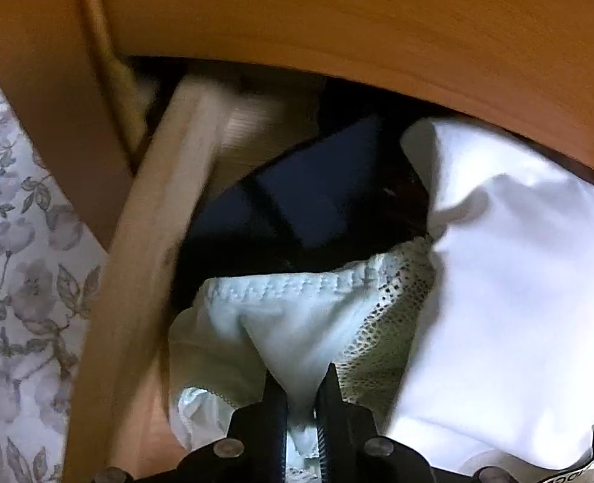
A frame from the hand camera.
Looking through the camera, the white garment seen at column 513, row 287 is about 10.2 cm away.
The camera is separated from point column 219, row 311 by 12.1 cm.
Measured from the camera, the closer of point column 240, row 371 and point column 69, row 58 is point column 69, row 58.
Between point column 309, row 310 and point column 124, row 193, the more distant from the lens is point column 124, row 193.
